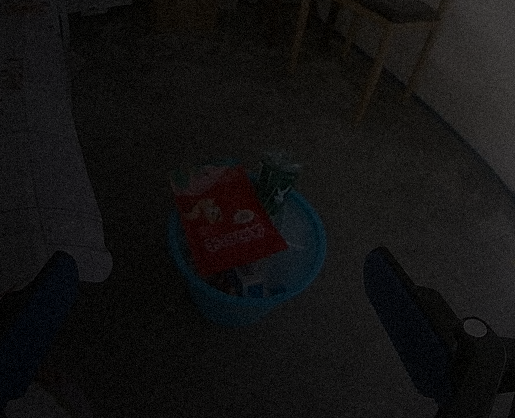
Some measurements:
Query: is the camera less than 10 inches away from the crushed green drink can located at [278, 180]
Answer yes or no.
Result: no
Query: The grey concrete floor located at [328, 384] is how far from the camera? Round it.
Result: approximately 25 inches
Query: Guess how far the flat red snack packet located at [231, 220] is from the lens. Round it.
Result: approximately 22 inches
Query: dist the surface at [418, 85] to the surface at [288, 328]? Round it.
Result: approximately 44 inches
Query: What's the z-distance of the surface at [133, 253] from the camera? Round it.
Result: approximately 29 inches
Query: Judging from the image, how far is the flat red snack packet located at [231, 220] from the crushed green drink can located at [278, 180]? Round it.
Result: approximately 4 inches
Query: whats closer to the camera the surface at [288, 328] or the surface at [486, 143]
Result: the surface at [288, 328]
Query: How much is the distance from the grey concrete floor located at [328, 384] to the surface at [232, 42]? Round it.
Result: approximately 52 inches
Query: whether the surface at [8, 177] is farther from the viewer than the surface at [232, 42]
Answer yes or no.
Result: no
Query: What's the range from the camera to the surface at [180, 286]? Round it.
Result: approximately 28 inches
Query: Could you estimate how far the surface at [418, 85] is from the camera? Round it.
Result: approximately 51 inches
